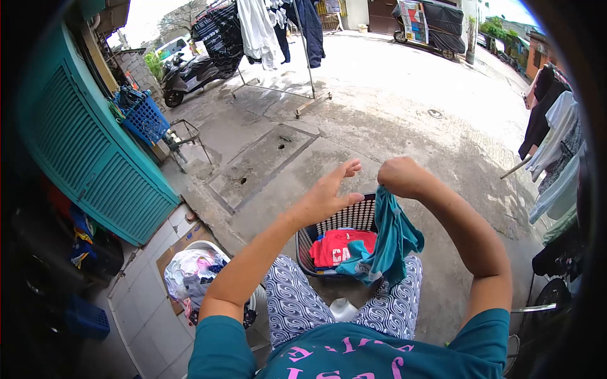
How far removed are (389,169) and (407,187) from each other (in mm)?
50

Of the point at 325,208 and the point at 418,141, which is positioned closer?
the point at 325,208

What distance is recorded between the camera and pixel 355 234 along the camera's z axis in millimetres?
963

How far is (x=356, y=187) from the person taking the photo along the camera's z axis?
4.326ft

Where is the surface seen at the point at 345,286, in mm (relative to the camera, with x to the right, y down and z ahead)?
(264, 472, 938)

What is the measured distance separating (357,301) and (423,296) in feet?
1.230

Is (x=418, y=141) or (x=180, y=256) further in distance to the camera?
(x=418, y=141)

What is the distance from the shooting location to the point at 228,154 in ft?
5.781

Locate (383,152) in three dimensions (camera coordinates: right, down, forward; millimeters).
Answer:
(727, -370, 1466)

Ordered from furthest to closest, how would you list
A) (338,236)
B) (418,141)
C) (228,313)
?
1. (418,141)
2. (338,236)
3. (228,313)

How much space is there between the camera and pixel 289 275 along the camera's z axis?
1.817 ft

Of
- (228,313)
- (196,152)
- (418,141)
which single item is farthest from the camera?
(196,152)

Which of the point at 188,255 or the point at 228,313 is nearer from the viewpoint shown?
the point at 228,313

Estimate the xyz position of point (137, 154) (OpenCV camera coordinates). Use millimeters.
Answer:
(-1036, -280, 933)

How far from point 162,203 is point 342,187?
4.643 ft

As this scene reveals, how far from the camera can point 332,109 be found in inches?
76.24

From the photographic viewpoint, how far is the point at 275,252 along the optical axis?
30.3cm

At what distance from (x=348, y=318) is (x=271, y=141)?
1.587m

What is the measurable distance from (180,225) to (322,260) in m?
1.153

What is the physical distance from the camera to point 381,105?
1.875 metres

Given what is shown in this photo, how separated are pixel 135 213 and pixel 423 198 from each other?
1702mm

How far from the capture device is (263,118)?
2099 millimetres

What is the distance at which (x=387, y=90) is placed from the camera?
2039 millimetres
